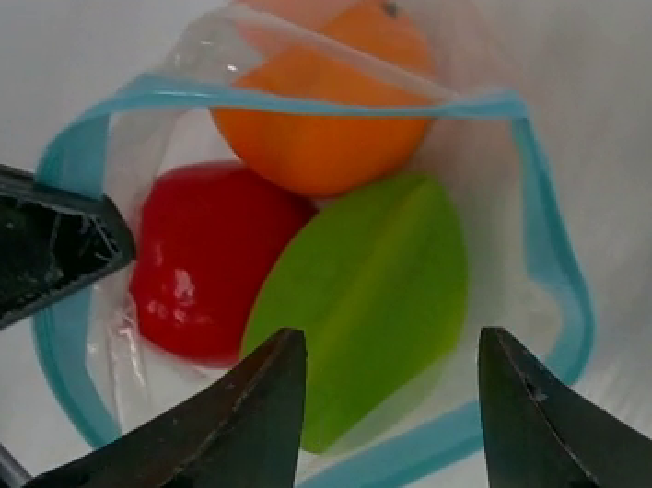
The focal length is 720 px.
**If the orange ball seen at (321, 91) slid into the red ball seen at (203, 260), which way would the red ball seen at (203, 260) get knocked from the camera's view, left or right?**
Left

**If you extend the line from the orange ball seen at (321, 91) through the red ball seen at (203, 260) beyond the red ball seen at (203, 260), does it keep heading right or left horizontally?**
Left

**After rotating the image 180 degrees, would the red ball seen at (203, 260) be shown higher than the orange ball seen at (321, 91)?**
Yes

